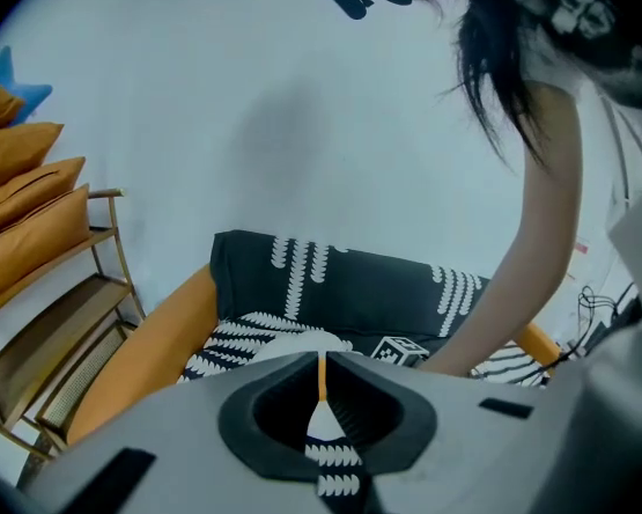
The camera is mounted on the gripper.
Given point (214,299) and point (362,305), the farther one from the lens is point (362,305).
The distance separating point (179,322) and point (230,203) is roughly thirty-nine centimetres.
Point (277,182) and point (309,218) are fifteen centimetres apart.
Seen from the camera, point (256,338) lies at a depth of forty-nine centimetres.
